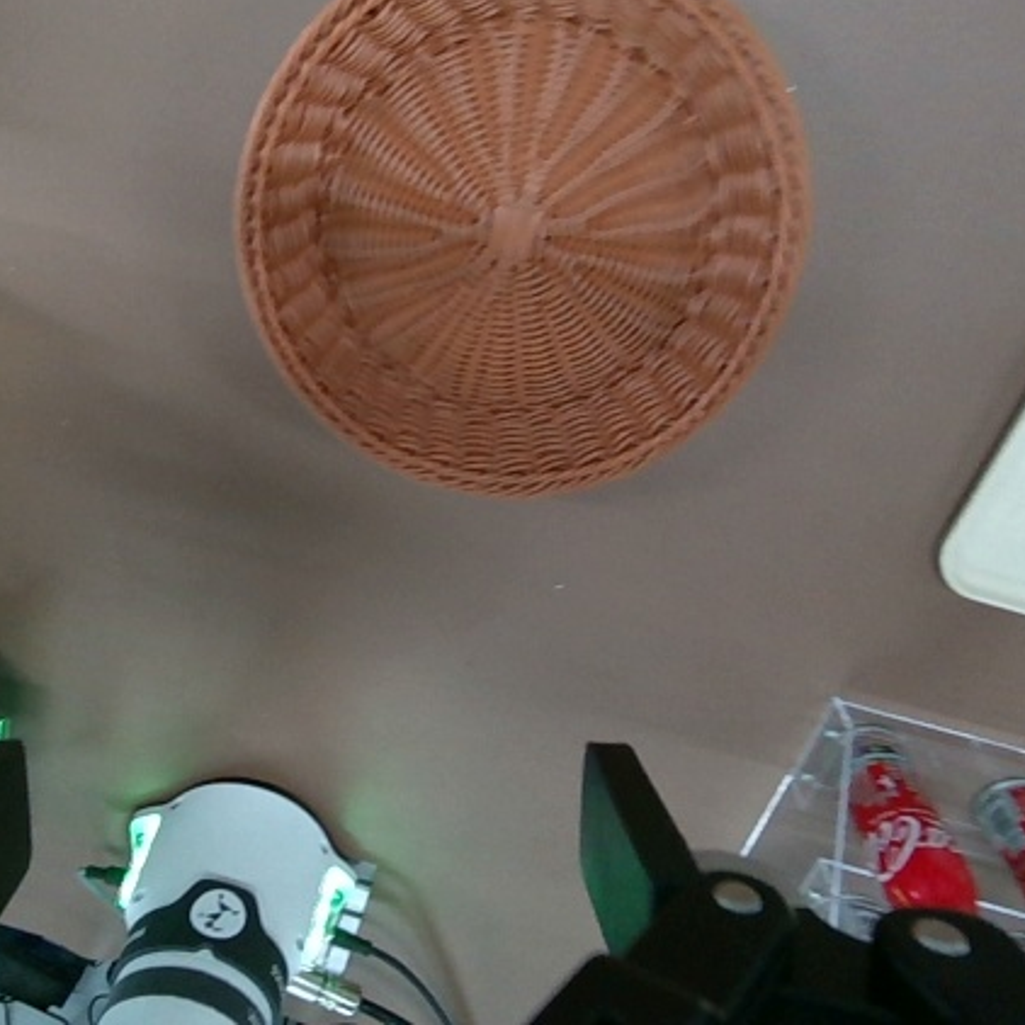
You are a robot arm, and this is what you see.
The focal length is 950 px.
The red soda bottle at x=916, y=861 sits 547 millimetres from the camera.
